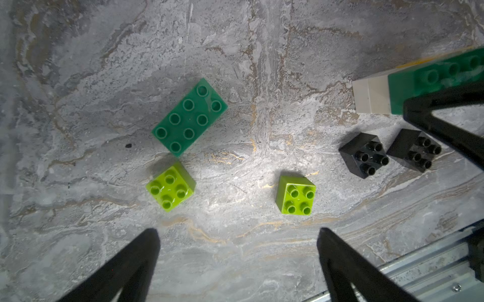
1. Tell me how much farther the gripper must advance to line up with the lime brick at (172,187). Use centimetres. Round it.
Close to 6 centimetres.
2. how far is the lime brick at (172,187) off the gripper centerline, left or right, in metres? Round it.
Best guess: 0.06 metres to the left.
